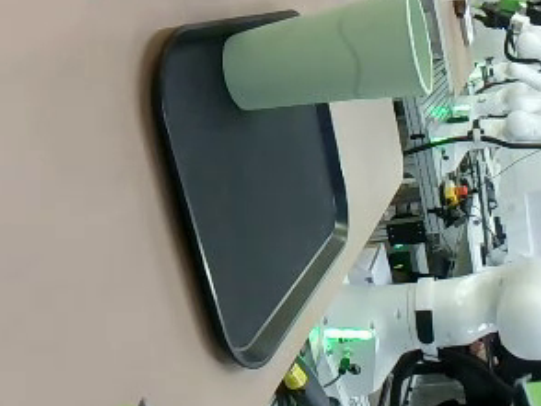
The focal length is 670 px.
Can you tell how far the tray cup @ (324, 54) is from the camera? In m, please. 0.489 m
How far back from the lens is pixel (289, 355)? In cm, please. 59.2 cm
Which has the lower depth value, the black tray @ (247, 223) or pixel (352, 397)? the black tray @ (247, 223)
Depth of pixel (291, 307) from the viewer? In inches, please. 23.4 in
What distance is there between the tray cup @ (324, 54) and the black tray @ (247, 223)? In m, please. 0.151 m
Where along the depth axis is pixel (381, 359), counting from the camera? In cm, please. 103.8 cm
